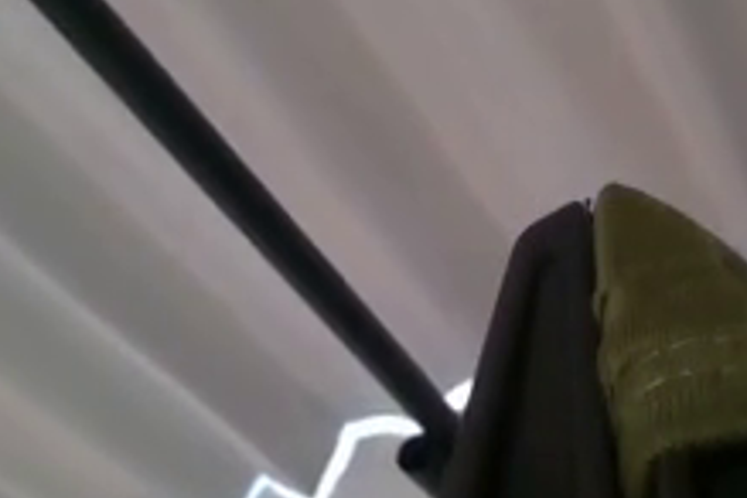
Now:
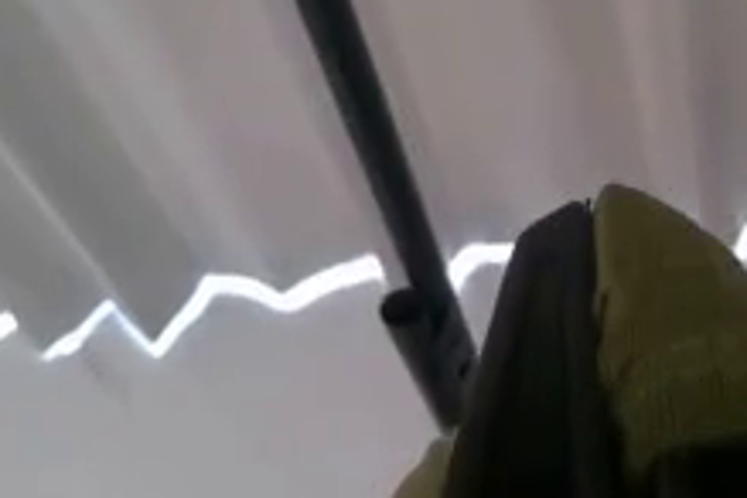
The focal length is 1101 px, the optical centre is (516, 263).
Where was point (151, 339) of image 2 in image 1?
[309, 497]
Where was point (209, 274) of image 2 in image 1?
[348, 422]
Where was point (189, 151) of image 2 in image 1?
[295, 324]
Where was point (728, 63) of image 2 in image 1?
out of view
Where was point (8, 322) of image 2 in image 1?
out of view
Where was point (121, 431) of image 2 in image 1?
out of view
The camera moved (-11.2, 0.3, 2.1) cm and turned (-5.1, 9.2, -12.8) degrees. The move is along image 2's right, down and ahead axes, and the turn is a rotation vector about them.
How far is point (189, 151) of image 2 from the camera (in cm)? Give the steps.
Same point in image 1: (295, 324)
Lens distortion: small
With the camera's turn undone = (295, 324) rotated by (5.1, -9.2, 12.8) degrees = (107, 154)
Parallax in x = 107 − 189 = -82 px
Pixels from centre = 107 − 516 = -409 px
Depth = (focal length × move right − pixels from centre × move ahead) ÷ parallax = (1101 × (-11.2) − (-409) × 2.1) ÷ (-82) = (-12331.2 − (-858.9)) ÷ (-82) = -11472.3 ÷ (-82) = 139.9 cm
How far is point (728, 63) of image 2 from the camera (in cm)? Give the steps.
Same point in image 1: out of view, so can't triangulate
Estimated depth ≈ 129.1 cm
